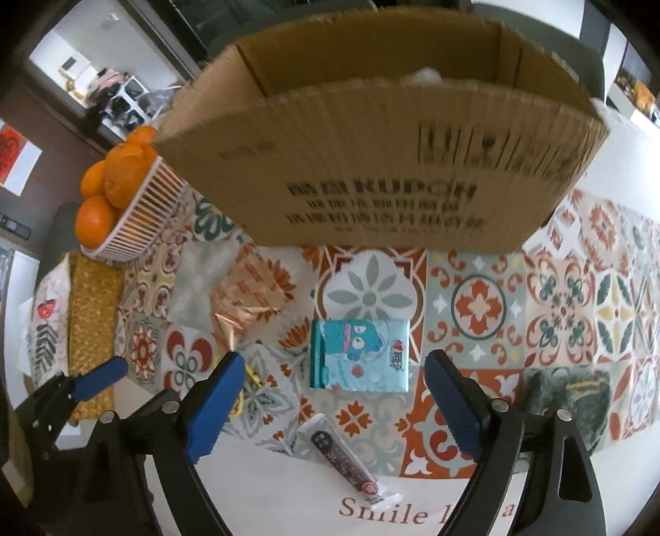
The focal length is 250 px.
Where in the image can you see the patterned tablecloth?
(553, 297)

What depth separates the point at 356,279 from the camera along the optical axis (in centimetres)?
21.1

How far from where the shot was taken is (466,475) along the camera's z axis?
146 mm

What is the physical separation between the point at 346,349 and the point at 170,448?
0.135 metres

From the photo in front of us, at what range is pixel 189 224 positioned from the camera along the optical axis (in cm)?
28.2

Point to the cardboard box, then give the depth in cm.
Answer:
(371, 164), 10.8 cm

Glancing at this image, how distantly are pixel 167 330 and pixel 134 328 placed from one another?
3.26 inches

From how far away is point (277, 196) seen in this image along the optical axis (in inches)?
5.70

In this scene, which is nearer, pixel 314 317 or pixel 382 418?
pixel 382 418

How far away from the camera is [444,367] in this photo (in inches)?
3.70

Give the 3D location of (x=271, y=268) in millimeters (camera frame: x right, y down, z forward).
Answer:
(-59, -14, 235)

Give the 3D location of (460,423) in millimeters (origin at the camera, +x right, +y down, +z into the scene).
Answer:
(45, 50, 73)

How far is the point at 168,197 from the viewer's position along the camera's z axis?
0.272 metres

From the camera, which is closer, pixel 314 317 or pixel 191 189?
pixel 314 317

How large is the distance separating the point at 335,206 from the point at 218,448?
25.3cm

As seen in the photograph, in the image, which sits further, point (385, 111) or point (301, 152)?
point (301, 152)

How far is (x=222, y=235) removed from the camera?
0.261m

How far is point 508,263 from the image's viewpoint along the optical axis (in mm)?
182

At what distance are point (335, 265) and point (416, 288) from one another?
71 mm
